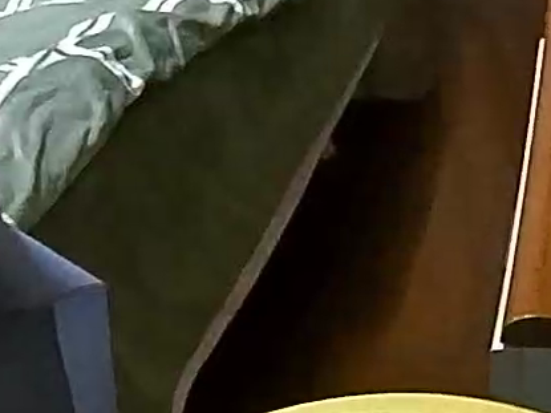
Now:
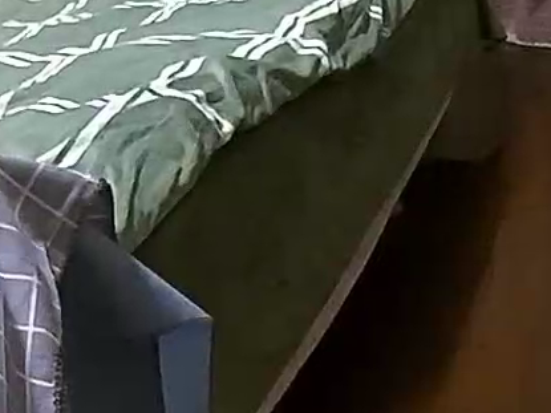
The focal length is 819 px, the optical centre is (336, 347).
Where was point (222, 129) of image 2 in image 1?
[131, 85]
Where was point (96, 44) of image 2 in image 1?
[11, 7]
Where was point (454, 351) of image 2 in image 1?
[392, 292]
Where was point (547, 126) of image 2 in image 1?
[482, 61]
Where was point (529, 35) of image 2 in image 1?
out of view
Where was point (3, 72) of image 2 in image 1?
out of view
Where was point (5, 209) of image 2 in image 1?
out of view
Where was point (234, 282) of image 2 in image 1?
[153, 239]
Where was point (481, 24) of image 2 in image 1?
out of view
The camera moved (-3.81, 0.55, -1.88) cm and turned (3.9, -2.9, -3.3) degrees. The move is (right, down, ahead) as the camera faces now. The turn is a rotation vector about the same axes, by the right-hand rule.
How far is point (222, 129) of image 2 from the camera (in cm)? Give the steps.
Same point in image 1: (131, 85)
Lens distortion: too large to triangulate
Estimated depth: about 92.2 cm
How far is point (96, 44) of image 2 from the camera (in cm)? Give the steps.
Same point in image 1: (11, 7)
Lens distortion: too large to triangulate
Estimated depth: about 126.9 cm
